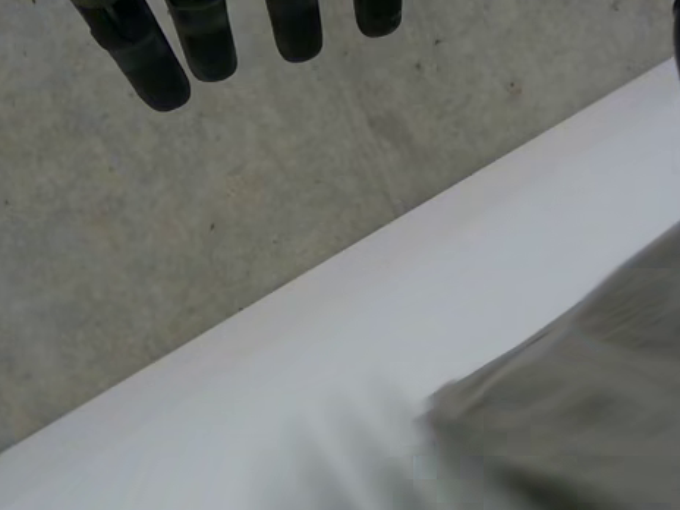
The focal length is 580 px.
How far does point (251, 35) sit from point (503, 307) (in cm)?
43.0

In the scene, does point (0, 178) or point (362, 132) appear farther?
point (362, 132)

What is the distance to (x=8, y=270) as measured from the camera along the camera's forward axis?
610 mm

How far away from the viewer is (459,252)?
50.9cm

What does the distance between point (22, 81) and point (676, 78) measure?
739mm

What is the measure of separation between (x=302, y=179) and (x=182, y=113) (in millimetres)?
148

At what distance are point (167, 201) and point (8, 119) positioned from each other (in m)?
0.17

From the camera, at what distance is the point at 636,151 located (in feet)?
1.73

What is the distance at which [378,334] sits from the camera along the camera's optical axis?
1.423 ft

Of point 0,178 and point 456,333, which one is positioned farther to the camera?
point 0,178

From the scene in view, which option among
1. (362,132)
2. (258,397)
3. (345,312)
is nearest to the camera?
(258,397)

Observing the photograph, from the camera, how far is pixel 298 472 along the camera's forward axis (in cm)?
32.4

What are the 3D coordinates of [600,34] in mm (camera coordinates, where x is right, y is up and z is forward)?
(361, 307, 764)

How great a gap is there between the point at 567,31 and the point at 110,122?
0.58 m

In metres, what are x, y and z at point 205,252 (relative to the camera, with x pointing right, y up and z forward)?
(-0.149, 0.003, 0.662)

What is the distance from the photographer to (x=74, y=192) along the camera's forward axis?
2.021 ft

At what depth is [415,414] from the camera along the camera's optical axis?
319mm

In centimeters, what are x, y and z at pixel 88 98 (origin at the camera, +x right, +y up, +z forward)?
(-25.5, 15.9, 60.7)

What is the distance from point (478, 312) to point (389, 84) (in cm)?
39.0

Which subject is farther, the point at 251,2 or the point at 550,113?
the point at 550,113

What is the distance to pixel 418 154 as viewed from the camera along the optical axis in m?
0.72

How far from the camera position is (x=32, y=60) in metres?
0.59

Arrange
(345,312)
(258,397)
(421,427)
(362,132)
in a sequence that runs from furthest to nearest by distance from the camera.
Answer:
(362,132)
(345,312)
(258,397)
(421,427)
